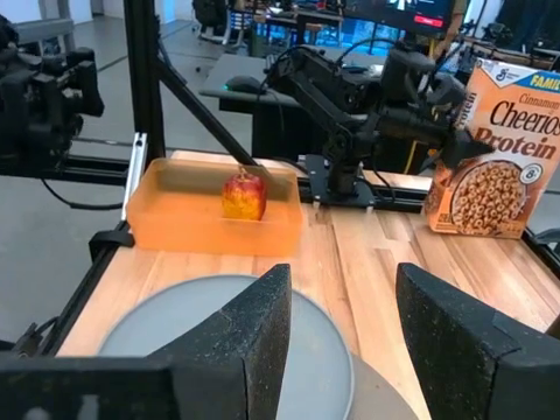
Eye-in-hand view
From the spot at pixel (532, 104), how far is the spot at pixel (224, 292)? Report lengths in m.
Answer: 0.559 metres
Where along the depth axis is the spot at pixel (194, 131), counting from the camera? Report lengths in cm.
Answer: 283.2 centimetres
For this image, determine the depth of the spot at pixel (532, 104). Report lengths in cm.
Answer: 57.8 centimetres
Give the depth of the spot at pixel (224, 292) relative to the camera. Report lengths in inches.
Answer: 19.8 inches
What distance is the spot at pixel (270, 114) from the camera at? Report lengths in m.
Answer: 1.145 metres
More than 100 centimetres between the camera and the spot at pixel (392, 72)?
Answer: no
